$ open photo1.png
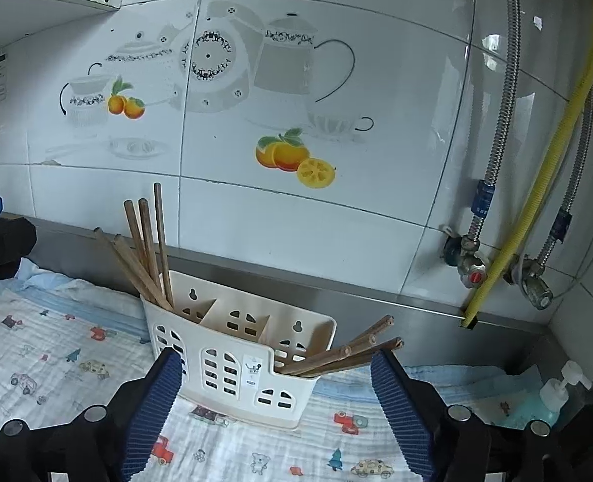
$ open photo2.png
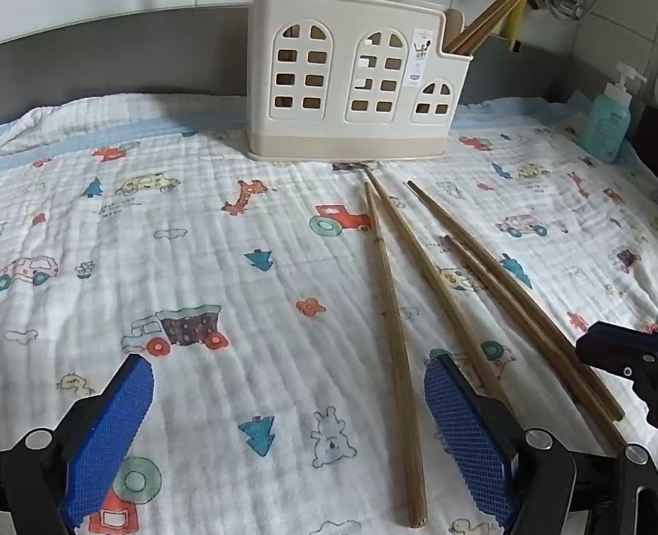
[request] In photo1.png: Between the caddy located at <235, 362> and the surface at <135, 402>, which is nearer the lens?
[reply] The surface at <135, 402>.
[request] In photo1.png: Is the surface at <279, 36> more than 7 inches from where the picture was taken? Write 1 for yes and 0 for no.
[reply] 1
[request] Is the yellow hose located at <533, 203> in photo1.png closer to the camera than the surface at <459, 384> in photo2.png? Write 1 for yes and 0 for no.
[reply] 0
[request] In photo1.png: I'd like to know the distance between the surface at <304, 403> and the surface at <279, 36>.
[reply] 16.3 inches.
